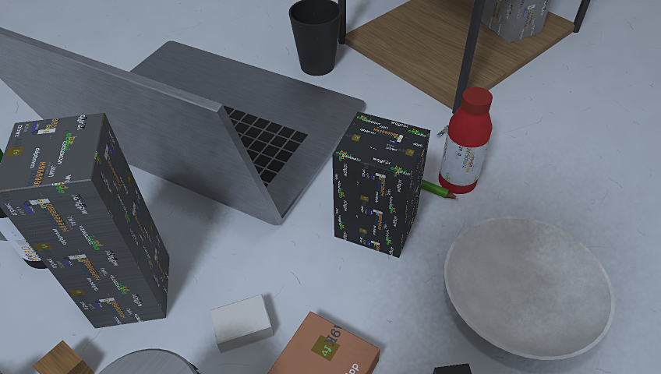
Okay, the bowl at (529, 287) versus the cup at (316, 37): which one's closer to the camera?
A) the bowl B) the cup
A)
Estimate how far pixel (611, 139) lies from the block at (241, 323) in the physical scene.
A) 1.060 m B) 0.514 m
B)
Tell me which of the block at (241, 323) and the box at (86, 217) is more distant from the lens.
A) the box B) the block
B)
